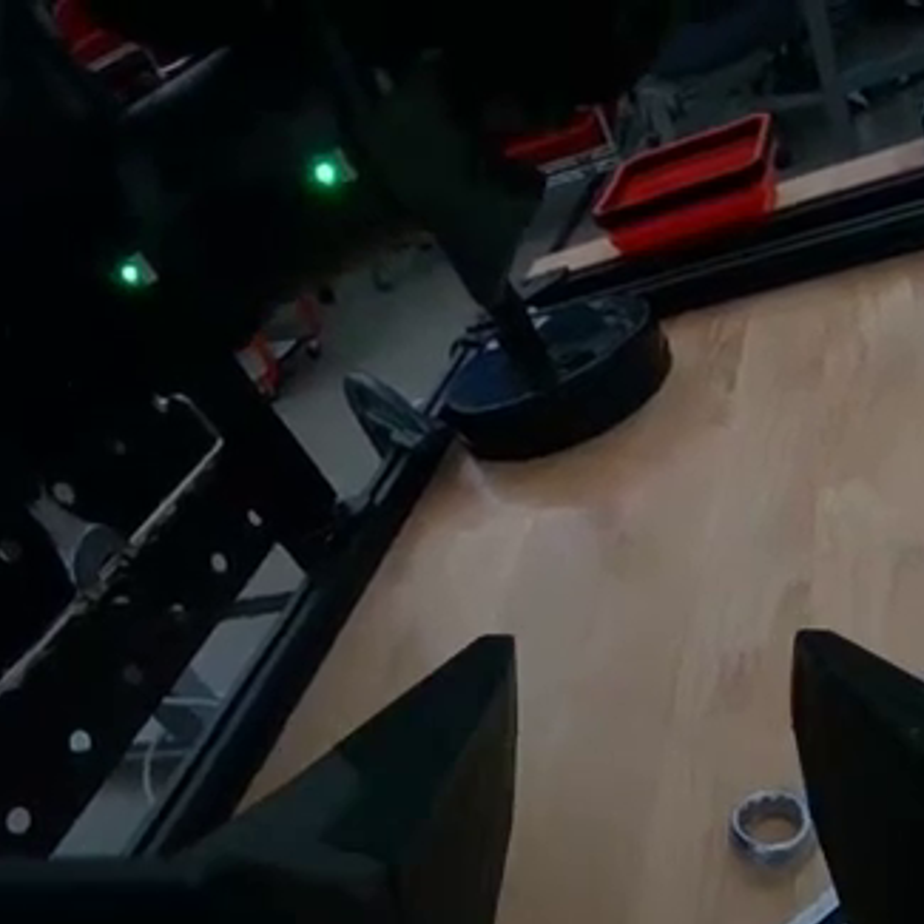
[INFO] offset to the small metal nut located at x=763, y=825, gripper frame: Right by 42 millimeters, down by 113 millimeters, forward by 117 millimeters
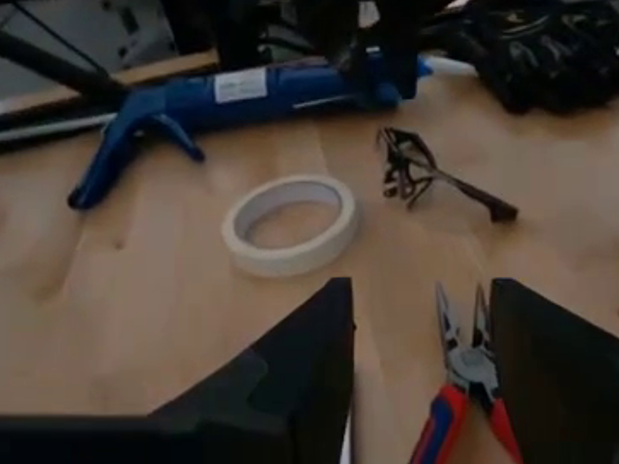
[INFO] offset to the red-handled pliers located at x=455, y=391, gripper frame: Right by 30 millimeters, down by 119 millimeters, forward by 118 millimeters
